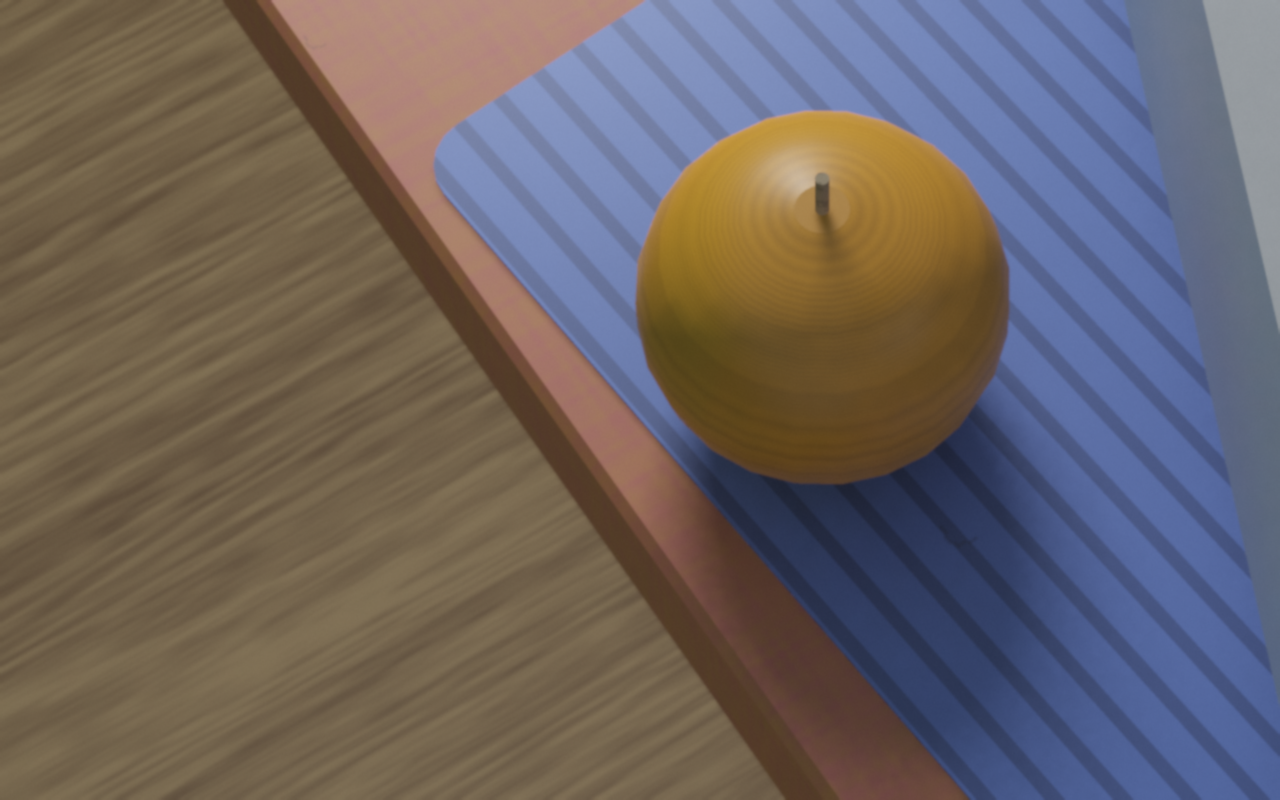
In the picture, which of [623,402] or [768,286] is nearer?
[768,286]

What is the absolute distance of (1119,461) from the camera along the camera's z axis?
2.581 feet

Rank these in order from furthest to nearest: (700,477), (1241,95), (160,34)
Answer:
(160,34) → (700,477) → (1241,95)

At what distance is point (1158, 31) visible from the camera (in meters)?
0.797

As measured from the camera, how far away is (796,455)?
752 millimetres

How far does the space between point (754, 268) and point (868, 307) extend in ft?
0.068

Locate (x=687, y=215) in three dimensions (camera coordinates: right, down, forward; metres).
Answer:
(0.008, -0.032, 0.752)

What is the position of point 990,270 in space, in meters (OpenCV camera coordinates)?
(0.061, -0.023, 0.754)

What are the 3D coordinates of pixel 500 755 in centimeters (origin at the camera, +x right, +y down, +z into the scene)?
(-5.3, 13.5, 163.5)

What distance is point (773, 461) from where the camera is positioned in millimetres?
757

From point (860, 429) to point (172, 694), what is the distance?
937 millimetres

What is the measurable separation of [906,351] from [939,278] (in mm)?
14

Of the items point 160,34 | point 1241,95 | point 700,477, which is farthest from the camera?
point 160,34

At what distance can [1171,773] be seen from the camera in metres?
0.757

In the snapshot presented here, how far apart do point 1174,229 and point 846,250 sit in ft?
0.314

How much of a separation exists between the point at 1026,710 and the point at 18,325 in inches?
40.30

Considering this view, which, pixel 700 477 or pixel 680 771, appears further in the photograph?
pixel 680 771

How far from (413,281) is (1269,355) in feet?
3.379

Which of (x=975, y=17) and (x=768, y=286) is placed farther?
(x=975, y=17)

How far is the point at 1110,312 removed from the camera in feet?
2.630

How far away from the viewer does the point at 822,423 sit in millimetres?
745

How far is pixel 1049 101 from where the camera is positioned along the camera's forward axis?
82.4 cm

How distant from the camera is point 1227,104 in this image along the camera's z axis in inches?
28.90
